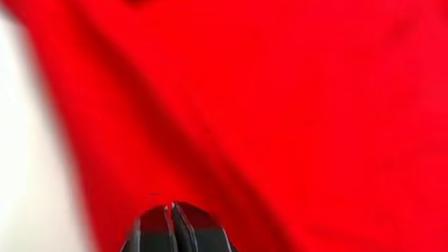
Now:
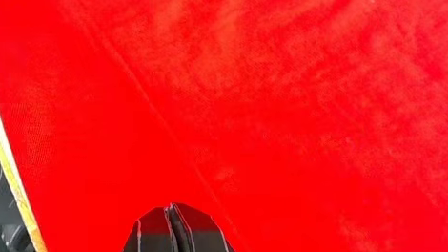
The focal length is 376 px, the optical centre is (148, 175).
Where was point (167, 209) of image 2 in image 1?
on the gripper
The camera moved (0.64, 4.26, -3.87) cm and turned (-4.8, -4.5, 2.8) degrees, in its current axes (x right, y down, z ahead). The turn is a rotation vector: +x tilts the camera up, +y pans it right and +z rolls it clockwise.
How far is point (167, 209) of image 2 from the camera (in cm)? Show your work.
Same point in image 1: it moves with the camera, so can't triangulate
Estimated depth ≈ 9.9 cm
